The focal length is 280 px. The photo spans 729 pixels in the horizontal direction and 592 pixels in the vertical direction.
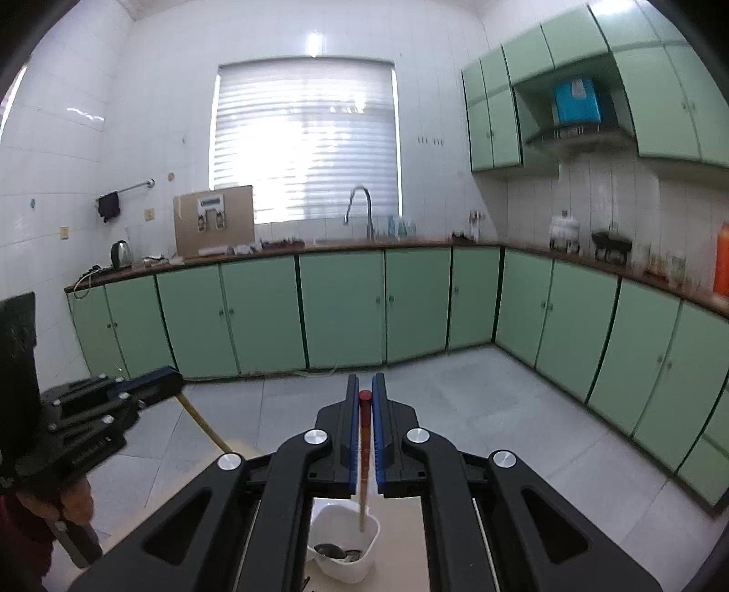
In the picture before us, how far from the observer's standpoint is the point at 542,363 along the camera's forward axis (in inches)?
57.90

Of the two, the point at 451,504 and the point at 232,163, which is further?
the point at 232,163

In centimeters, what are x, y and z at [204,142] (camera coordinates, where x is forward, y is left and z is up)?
(153.8, 117.9, 124.1)

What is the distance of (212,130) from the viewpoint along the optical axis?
1.523 meters

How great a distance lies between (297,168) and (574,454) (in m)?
2.403

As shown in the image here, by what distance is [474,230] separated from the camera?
214.7 centimetres

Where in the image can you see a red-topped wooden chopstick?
[363, 474]

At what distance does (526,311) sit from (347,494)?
6.154 feet

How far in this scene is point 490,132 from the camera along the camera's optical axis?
5.610 feet

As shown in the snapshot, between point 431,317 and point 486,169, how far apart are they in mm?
1328

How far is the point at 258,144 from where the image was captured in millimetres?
1678

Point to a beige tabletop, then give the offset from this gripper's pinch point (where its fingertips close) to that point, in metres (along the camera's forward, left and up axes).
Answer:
(406, 547), offset (0.161, -0.059, -0.302)

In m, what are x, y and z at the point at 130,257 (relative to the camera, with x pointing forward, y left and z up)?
(1.474, 1.698, 0.384)

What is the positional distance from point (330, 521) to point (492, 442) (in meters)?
1.090

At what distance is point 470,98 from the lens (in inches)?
70.78

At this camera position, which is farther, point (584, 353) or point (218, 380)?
point (218, 380)

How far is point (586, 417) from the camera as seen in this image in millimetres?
1070

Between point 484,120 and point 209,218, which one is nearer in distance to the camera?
point 209,218

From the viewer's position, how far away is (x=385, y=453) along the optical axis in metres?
0.077
